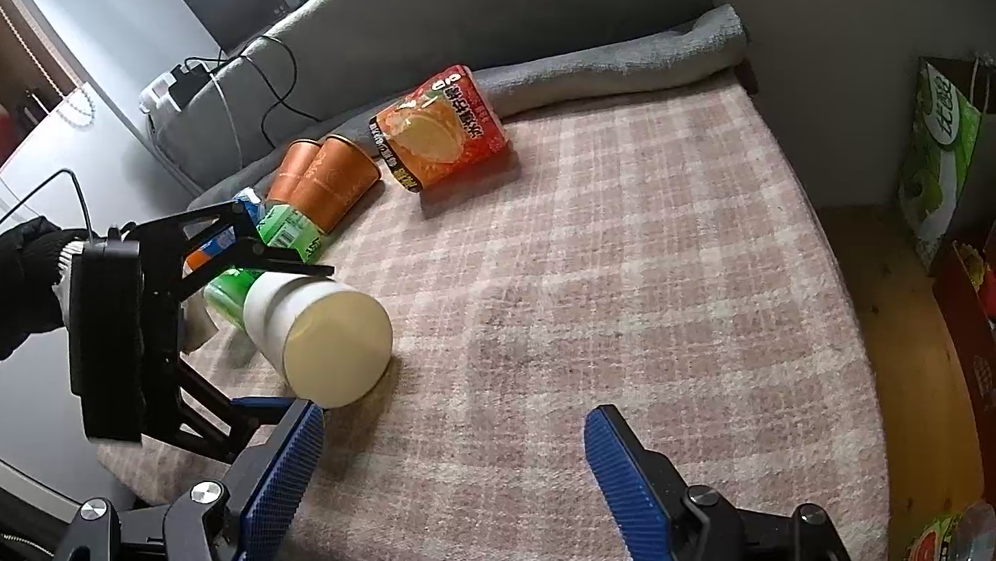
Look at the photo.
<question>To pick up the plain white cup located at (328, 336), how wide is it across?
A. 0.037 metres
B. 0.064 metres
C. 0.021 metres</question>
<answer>B. 0.064 metres</answer>
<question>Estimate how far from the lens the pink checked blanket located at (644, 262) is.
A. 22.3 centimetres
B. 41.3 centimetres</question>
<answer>A. 22.3 centimetres</answer>
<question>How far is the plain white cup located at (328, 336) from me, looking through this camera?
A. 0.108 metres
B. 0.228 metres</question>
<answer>B. 0.228 metres</answer>
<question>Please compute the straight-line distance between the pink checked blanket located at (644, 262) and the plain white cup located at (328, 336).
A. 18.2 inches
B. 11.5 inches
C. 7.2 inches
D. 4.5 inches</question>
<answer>C. 7.2 inches</answer>
